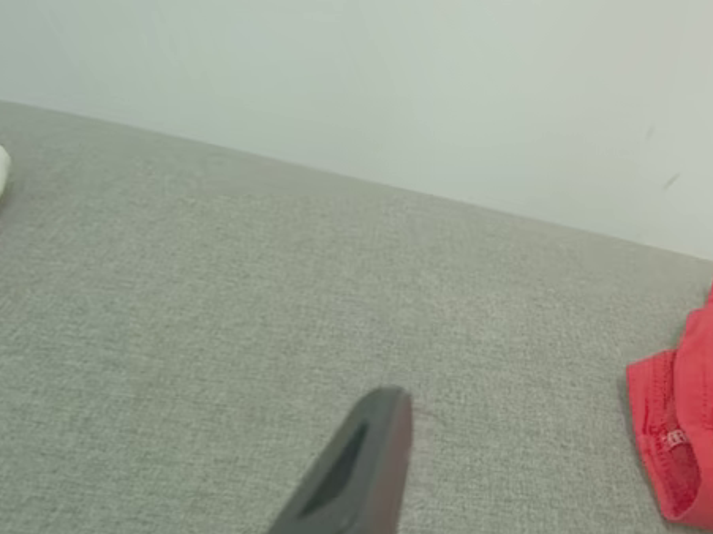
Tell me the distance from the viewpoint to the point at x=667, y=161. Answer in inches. Roughly 25.4 in from the viewpoint.
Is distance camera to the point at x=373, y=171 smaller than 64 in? yes
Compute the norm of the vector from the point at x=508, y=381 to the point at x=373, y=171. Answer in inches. Best guess: 15.9 in.
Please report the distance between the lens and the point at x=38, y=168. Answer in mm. I'd say 416 mm.
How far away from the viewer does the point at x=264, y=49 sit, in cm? That's 65.1 cm.
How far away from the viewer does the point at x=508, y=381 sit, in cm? 29.7 cm, roughly.
